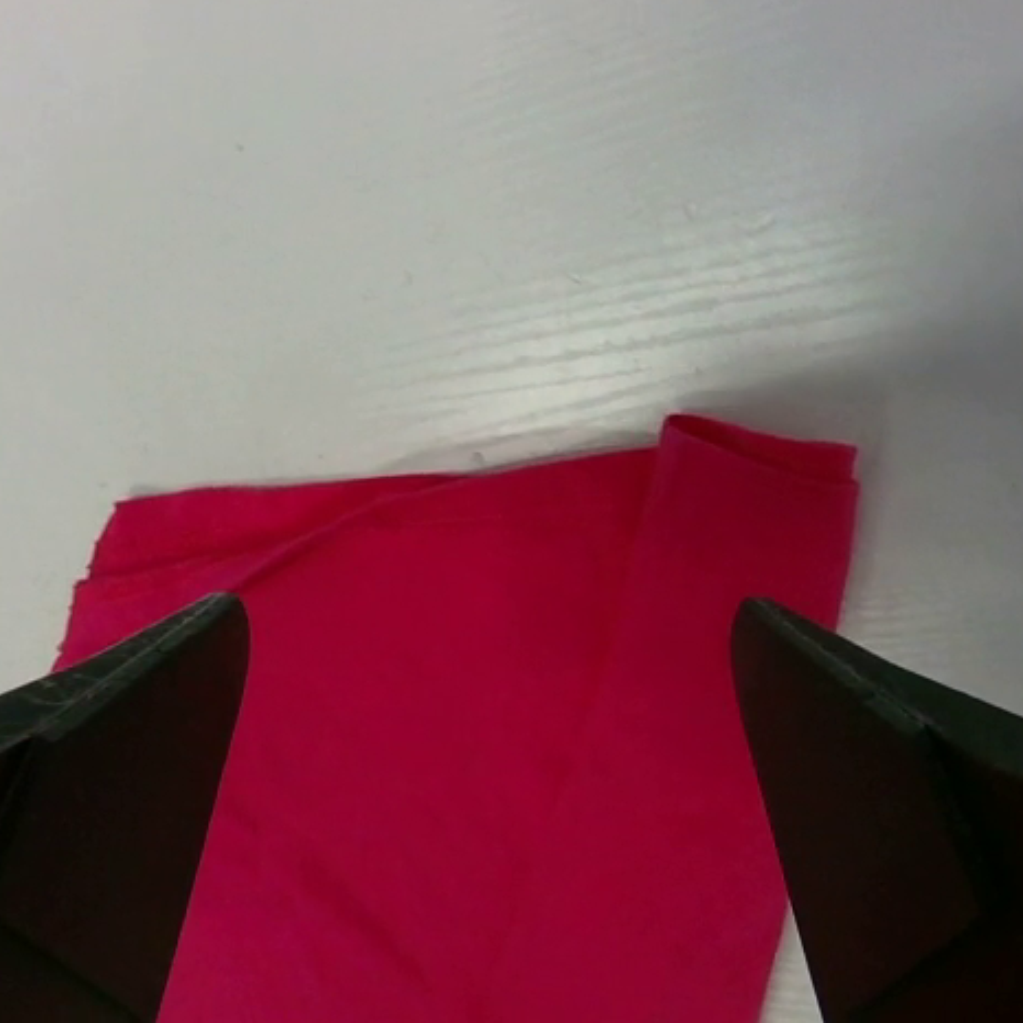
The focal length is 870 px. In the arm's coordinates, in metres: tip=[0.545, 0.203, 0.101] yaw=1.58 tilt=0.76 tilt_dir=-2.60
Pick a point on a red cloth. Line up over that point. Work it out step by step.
Red cloth: at (490, 808)
Where the gripper would land: (617, 499)
Error right in the picture ~ -0.034 m
Error up in the picture ~ -0.099 m
Picture right, in the arm's axes = (cos(yaw), sin(yaw)) = (cos(1.58), sin(1.58)) = (-0.009, 1.000)
Picture up, in the arm's axes = (-sin(yaw), cos(yaw)) = (-1.000, -0.009)
Move = error right * picture right + error up * picture up = -0.034 * (-0.009, 1.000) + (-0.099) * (-1.000, -0.009) = (0.099, -0.033) m
Target = tip + move = (0.545, 0.203) + (0.099, -0.033) = (0.644, 0.170) m
Length of the move = sqrt(0.099**2 + (-0.033)**2) = 0.104 m
Lined up already (within 0.02 m)? 0.104 >= 0.02, so no
